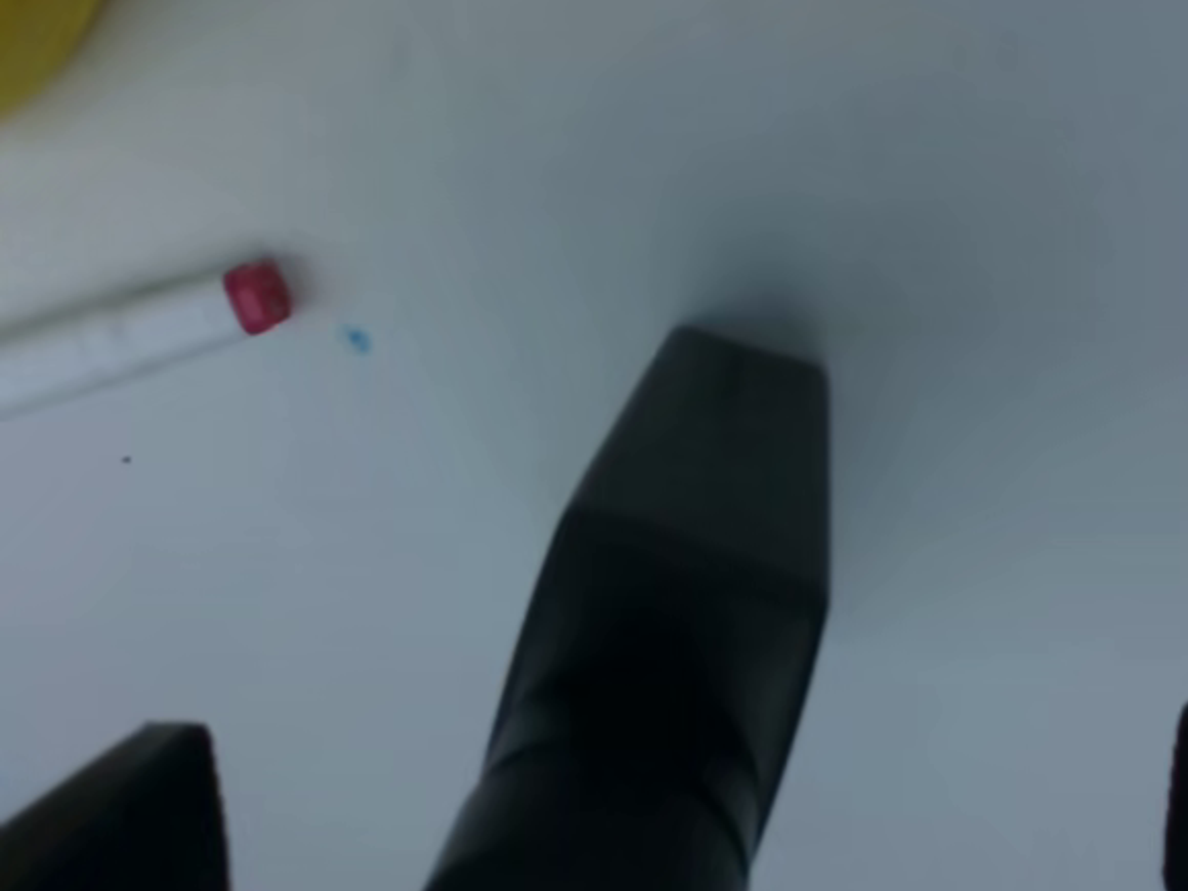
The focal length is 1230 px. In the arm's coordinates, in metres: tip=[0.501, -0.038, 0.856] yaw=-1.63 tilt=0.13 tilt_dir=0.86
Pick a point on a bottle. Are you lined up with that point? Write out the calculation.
Bottle: pixel (656, 660)
Going straight down, the gripper lands at: (702, 773)
Offset right in the picture ≈ -0.006 m
Offset up in the picture ≈ 0.004 m
Picture right, in the arm's axes = (cos(yaw), sin(yaw)) = (cos(-1.63), sin(-1.63)) = (-0.059, -0.998)
Picture up, in the arm's axes = (-sin(yaw), cos(yaw)) = (0.998, -0.059)
Move = offset right × picture right + offset up × picture up = -0.006 × (-0.059, -0.998) + 0.004 × (0.998, -0.059) = (0.004, 0.006) m
Goal = tip + move = (0.501, -0.038) + (0.004, 0.006) = (0.505, -0.032) m
Length of the move = √(0.004² + 0.006²) = 0.007 m
Lined up (within 0.02 m)? 0.007 < 0.02, so yes
